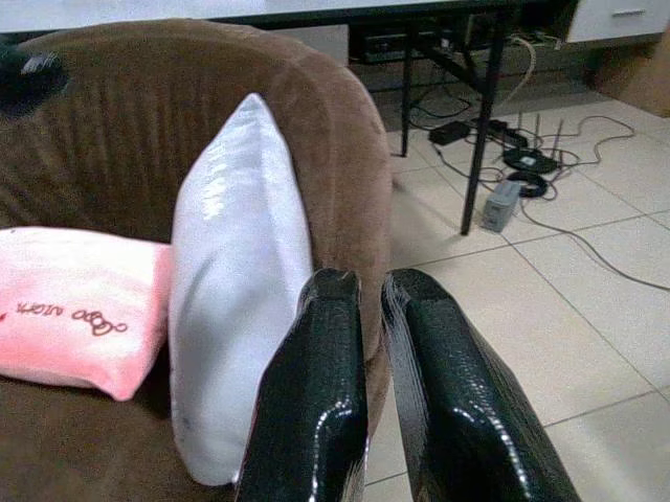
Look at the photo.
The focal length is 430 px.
**Which one's nearer, the spot at pixel (16,175) or the spot at pixel (208,295)? Tell me briefly.**
The spot at pixel (208,295), I think.

**Which one's nearer, the spot at pixel (495,218) or the spot at pixel (19,402)? Tell me briefly.**
The spot at pixel (19,402), I think.

**Which one's nearer, the spot at pixel (25,470) or the spot at pixel (434,316)? Tell me briefly.**
The spot at pixel (434,316), I think.

